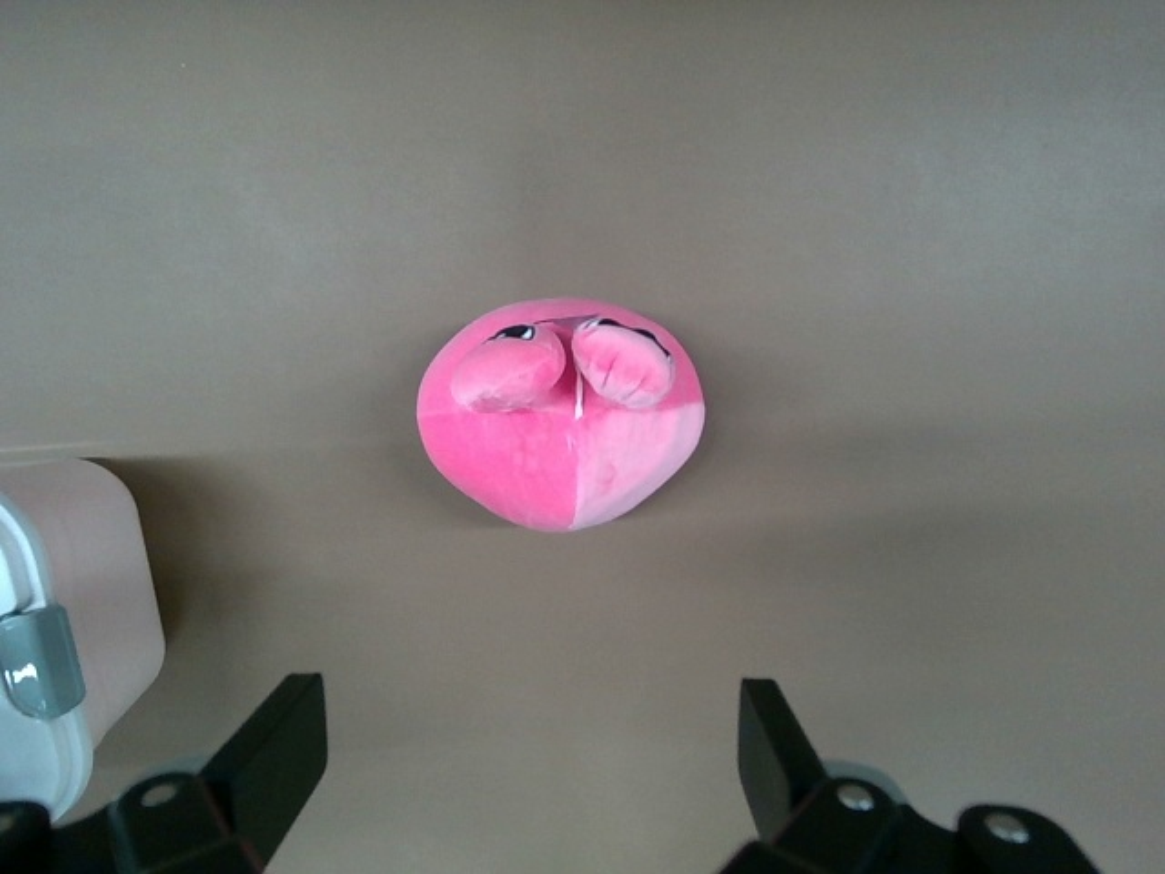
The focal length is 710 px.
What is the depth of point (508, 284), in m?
0.516
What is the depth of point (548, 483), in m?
0.403
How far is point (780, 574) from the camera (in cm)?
56.1
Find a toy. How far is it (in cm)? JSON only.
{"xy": [559, 408], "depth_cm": 38.2}
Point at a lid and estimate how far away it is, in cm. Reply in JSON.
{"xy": [46, 751], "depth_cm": 41.2}
